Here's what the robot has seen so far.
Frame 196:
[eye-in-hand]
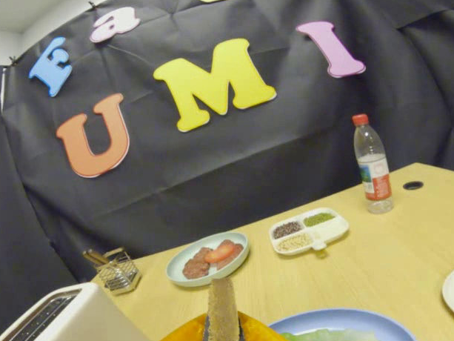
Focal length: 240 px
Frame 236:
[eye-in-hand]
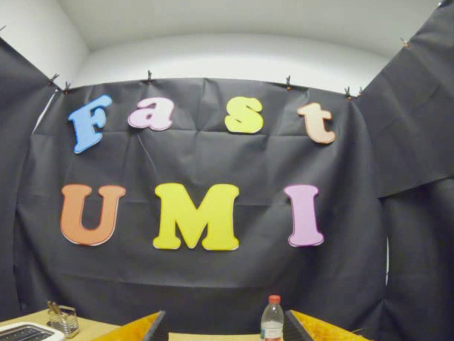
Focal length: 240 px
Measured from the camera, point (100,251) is 85 centimetres away.
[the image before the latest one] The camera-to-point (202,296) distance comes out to 38 centimetres.
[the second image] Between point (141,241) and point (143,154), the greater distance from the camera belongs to point (143,154).
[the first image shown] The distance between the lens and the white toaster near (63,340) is 11 centimetres.
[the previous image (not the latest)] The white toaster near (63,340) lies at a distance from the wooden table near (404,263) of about 44 centimetres.
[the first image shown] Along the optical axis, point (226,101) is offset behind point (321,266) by 44 centimetres.
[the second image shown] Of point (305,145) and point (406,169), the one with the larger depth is point (305,145).
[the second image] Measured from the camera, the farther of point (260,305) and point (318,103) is point (318,103).
